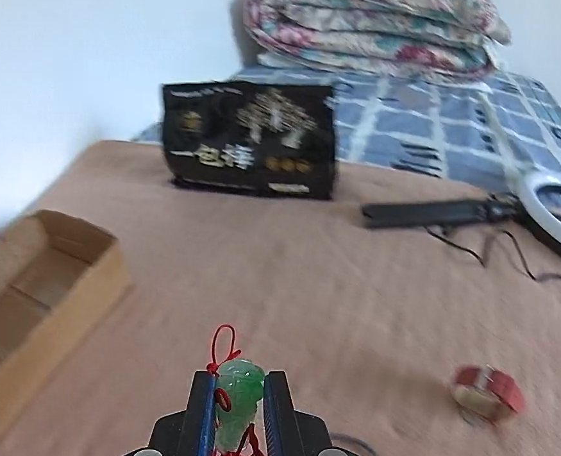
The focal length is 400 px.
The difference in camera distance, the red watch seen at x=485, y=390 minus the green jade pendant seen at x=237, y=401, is 0.123 metres.
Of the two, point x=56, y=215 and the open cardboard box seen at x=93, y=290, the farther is point x=56, y=215.
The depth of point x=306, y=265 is 0.420 metres.
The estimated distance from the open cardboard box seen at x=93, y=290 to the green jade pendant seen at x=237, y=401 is 0.283 metres.
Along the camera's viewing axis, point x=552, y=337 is 0.322 metres out.
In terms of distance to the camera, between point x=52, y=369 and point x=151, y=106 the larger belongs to point x=151, y=106.
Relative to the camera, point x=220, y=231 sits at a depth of 0.476 metres.
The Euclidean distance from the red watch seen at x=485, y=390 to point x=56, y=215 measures 0.471 metres.
